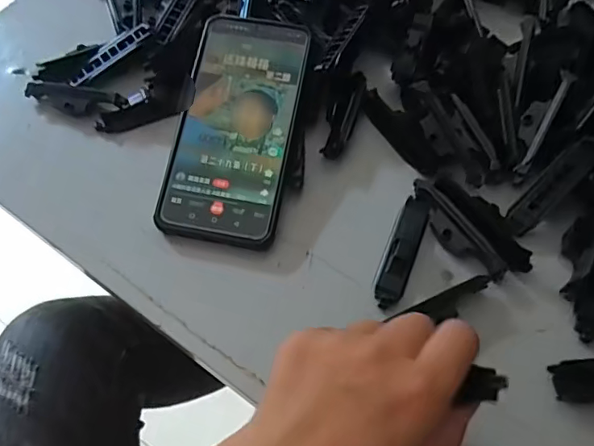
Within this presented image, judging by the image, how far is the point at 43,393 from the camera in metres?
0.369

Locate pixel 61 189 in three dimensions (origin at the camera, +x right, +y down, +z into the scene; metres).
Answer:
(-0.166, -0.024, 0.357)

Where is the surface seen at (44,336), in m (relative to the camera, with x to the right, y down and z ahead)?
(-0.194, 0.088, 0.386)

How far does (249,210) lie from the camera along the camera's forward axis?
340mm

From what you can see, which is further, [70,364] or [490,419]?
[70,364]

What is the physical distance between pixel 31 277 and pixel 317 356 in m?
1.184

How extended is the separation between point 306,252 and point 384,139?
109 mm

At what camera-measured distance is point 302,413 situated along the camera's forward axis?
21.9 cm

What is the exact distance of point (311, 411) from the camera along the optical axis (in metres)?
0.218

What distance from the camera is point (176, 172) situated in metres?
0.346

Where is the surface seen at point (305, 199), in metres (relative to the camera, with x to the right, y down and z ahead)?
(0.006, -0.016, 0.363)

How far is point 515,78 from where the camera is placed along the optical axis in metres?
0.378

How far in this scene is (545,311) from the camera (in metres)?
0.330

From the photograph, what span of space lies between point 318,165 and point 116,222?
0.482 feet

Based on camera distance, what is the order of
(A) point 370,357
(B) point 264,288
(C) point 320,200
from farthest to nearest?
(C) point 320,200 → (B) point 264,288 → (A) point 370,357

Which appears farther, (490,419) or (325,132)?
(325,132)

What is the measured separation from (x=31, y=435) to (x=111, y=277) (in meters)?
0.136

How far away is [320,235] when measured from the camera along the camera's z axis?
0.351 meters

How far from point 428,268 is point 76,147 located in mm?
261

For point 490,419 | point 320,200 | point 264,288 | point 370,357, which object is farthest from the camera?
point 320,200

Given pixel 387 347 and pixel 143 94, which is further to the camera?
pixel 143 94

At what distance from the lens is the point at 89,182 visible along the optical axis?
36.0 centimetres

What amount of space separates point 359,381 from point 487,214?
0.582ft
